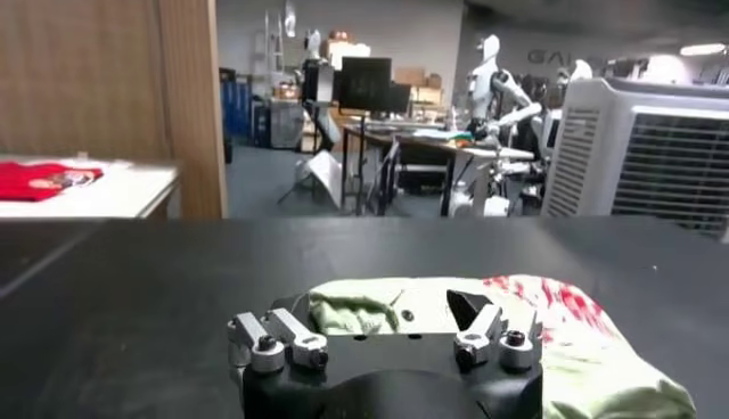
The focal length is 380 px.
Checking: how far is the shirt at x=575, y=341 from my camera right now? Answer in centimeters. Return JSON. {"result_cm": 35}
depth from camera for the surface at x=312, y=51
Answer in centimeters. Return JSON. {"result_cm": 370}
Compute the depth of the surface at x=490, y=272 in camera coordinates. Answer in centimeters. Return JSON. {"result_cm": 55}
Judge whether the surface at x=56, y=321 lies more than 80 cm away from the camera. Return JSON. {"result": false}
